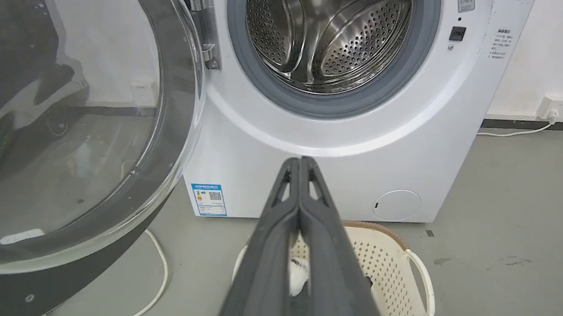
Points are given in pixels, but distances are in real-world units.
Prompt: How much is the distance from the spot at (x=502, y=222) to the spot at (x=512, y=31)?
Response: 54.5 cm

Prompt: I want to know how far the spot at (x=187, y=228) is from the camera.
Response: 70.5 cm

Prompt: Work out whether the spot at (x=460, y=8) or the spot at (x=502, y=222) is the more distant one.
Response: the spot at (x=502, y=222)

Prompt: Estimate the camera's range to the spot at (x=204, y=272).
Response: 60.9 cm

Prompt: what's the real distance the spot at (x=187, y=228) to the spot at (x=196, y=3)
Response: 51.9 cm

Prompt: So how far away from us is the spot at (x=522, y=45) in this picture?
Response: 84.5 cm

